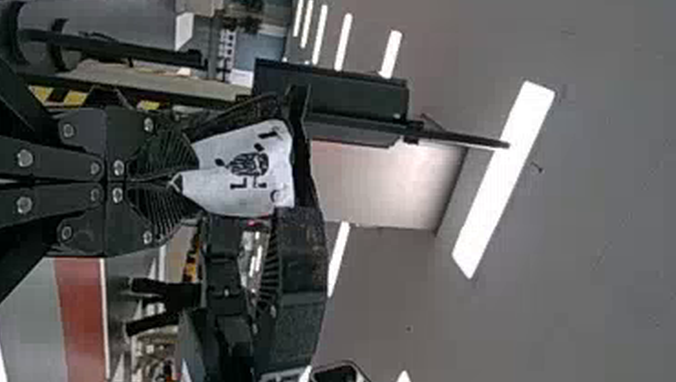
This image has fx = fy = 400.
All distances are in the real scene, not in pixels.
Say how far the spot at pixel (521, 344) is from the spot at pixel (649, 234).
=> Roughly 0.89 m in a straight line.
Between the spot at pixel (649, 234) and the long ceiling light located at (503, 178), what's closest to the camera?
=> The spot at pixel (649, 234) is closer to the camera.
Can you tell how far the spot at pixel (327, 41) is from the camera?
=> 7.24 m from the camera.
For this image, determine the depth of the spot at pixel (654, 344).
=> Estimated at 1.51 m.
